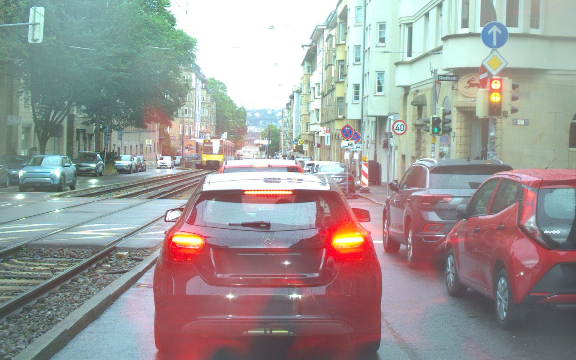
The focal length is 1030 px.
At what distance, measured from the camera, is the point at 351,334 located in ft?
24.8

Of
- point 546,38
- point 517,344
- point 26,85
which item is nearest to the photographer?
point 517,344

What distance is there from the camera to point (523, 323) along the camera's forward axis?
29.7 ft

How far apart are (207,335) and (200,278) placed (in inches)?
16.6

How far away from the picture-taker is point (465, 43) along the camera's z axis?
34.7 metres

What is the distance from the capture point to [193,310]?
7.57 m

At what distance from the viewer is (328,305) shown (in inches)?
295

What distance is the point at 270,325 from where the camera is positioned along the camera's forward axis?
7.43 meters

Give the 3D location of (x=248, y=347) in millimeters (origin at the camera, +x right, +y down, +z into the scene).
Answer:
(-272, 1241, 7522)

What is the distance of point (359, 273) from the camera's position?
24.8 feet

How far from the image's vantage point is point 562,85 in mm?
34205

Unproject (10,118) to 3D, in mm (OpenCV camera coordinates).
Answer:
(-16859, -3509, 62917)

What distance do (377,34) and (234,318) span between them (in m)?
52.6

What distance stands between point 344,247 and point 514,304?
230cm

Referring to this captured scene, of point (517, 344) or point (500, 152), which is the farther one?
point (500, 152)

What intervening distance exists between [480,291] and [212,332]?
159 inches

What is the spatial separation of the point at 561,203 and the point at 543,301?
912 millimetres

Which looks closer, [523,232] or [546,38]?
[523,232]

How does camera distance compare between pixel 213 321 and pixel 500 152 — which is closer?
pixel 213 321

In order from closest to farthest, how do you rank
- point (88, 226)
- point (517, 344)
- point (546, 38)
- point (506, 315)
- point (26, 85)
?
point (517, 344)
point (506, 315)
point (88, 226)
point (546, 38)
point (26, 85)

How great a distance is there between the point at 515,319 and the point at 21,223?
49.0 feet

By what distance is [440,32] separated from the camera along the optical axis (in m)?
42.6

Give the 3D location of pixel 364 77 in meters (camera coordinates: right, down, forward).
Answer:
(5.56, -6.91, 72.54)
